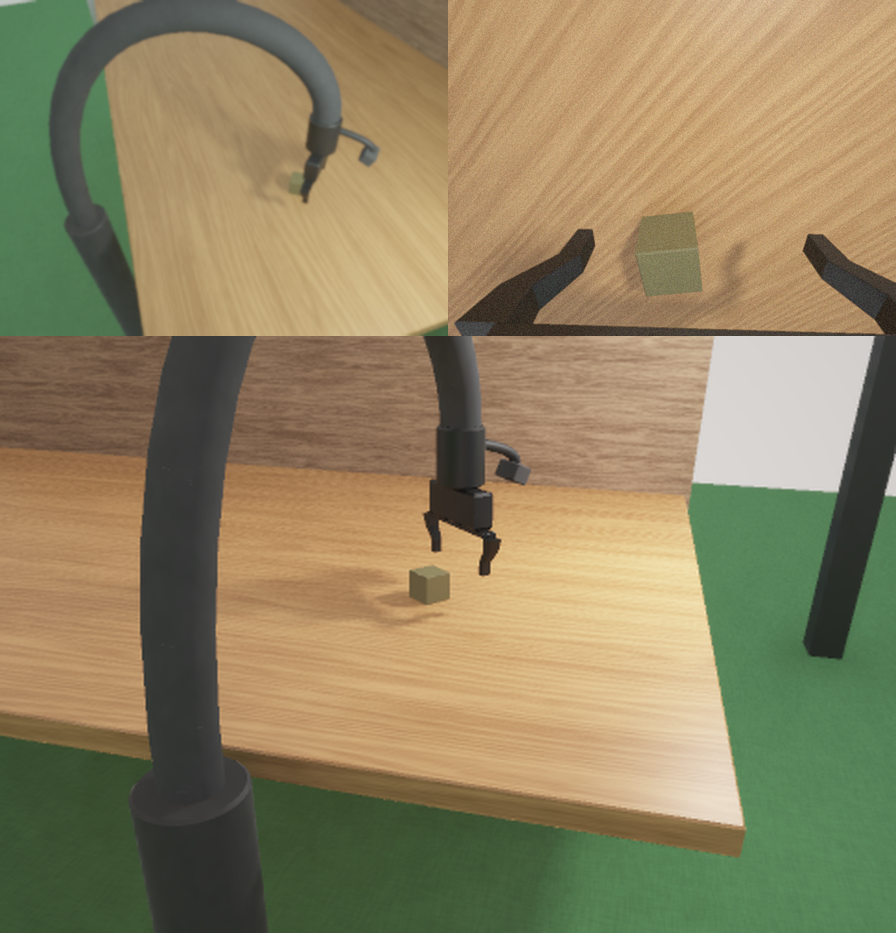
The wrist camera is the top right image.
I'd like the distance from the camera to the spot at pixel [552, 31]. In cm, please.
12.1 cm
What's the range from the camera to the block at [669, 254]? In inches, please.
5.4 in
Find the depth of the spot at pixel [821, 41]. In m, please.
0.124 m
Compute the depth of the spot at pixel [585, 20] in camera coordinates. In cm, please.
11.9 cm
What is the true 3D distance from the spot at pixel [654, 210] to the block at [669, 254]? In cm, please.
4.0 cm
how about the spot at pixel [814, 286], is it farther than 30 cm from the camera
no
